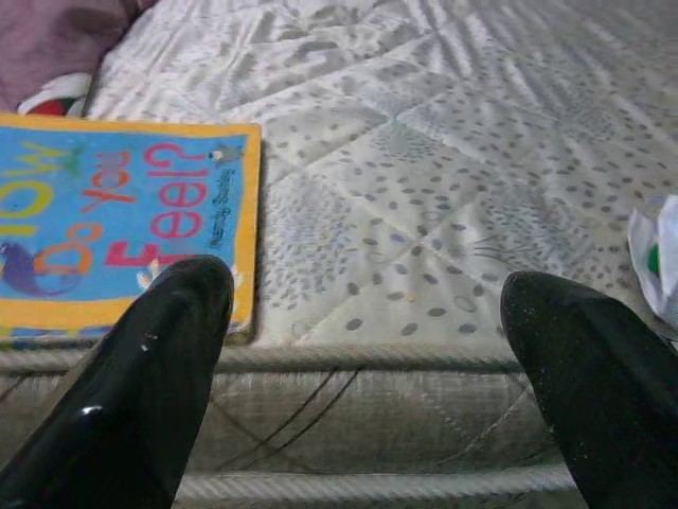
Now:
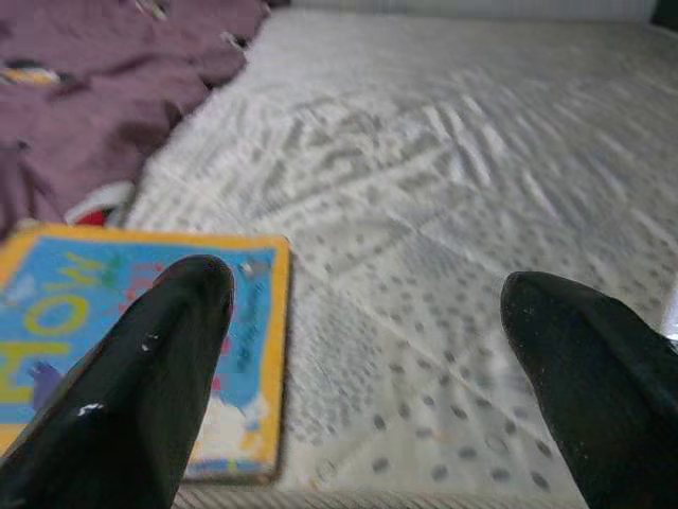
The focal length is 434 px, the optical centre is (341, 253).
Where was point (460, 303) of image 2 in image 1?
[434, 184]
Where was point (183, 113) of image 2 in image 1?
[143, 7]
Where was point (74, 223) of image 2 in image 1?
[30, 113]
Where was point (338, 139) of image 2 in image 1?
[312, 32]
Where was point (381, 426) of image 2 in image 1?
[355, 292]
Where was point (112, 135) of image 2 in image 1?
[61, 22]
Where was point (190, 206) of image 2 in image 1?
[155, 98]
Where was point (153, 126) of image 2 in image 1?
[107, 16]
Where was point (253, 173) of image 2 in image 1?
[222, 66]
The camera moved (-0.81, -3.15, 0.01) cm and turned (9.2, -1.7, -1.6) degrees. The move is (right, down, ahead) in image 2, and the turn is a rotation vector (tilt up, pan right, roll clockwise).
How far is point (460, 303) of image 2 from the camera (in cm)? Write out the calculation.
Same point in image 1: (434, 184)
Lens distortion: small
Corrected for the turn = (434, 184) rotated by (-9.2, 1.7, 1.6) degrees = (447, 257)
Parallax in y = 257 - 303 = -46 px
Pixels from centre = 257 - 253 = 4 px
Depth = (focal length × move down - pixels from centre × move ahead) / parallax = (434 × (-3.15) - 4 × 0.01) / (-46) = (-1367.1 - 0.04) / (-46) = -1367.14 / (-46) = 29.7 cm
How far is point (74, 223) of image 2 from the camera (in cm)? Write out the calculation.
Same point in image 1: (30, 113)
Lens distortion: small
Corrected for the turn = (30, 113) rotated by (-9.2, 1.7, 1.6) degrees = (63, 181)
Parallax in y = 181 - 223 = -42 px
Pixels from centre = 181 - 253 = -72 px
Depth = (focal length × move down - pixels from centre × move ahead) / parallax = (434 × (-3.15) - (-72) × 0.01) / (-42) = (-1367.1 - (-0.72)) / (-42) = -1366.38 / (-42) = 32.5 cm
